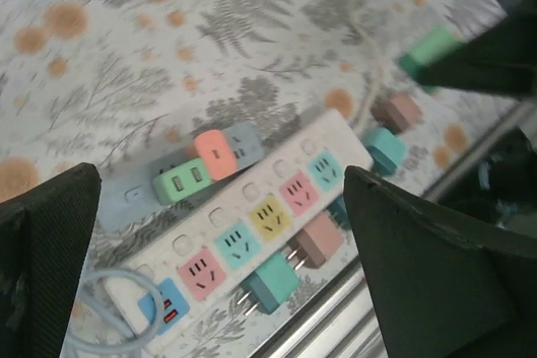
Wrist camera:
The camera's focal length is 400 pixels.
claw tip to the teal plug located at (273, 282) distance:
0.27 m
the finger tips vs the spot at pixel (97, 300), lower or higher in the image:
higher
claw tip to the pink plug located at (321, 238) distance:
0.29 m
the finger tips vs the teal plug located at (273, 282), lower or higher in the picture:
higher
